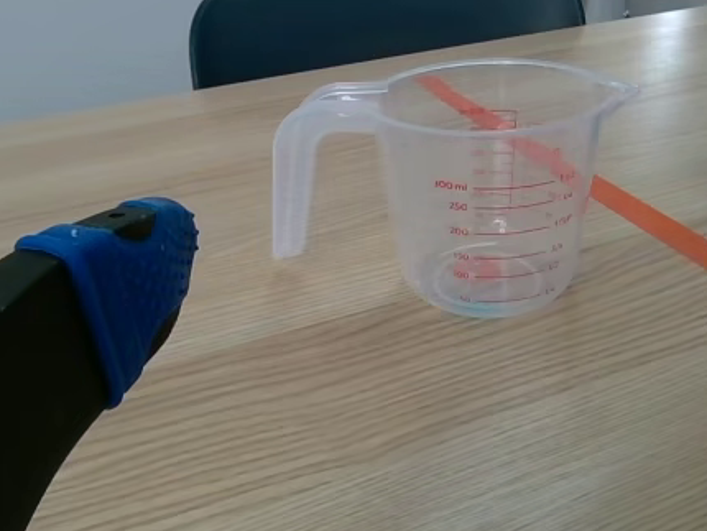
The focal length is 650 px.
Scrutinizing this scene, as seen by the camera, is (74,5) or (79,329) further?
(74,5)

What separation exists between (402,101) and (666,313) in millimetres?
140

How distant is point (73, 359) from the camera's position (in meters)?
0.088

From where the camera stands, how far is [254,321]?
278 mm

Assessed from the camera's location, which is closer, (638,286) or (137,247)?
(137,247)

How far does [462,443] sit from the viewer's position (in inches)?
8.25

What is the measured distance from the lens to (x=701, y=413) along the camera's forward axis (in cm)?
20.8

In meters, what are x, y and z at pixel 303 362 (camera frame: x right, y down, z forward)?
(-0.019, 0.037, 0.252)

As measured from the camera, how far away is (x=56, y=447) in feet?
0.283

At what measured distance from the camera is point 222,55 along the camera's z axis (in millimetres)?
665

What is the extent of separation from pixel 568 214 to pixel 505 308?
4.6cm

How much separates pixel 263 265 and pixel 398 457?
138 mm

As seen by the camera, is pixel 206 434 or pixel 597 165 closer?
pixel 206 434

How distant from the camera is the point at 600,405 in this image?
8.50 inches

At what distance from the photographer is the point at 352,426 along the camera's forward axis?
0.724ft

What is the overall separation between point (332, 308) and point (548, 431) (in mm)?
108

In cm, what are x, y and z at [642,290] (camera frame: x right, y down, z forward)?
(12.3, 1.0, 26.8)

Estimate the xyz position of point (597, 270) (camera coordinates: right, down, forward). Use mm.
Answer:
(110, 2, 285)

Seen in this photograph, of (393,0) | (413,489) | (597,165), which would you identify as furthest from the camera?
(393,0)

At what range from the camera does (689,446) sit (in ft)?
0.646

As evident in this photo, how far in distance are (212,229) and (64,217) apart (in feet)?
0.319

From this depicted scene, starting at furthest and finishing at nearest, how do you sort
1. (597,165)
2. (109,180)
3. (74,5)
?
(74,5) > (109,180) > (597,165)
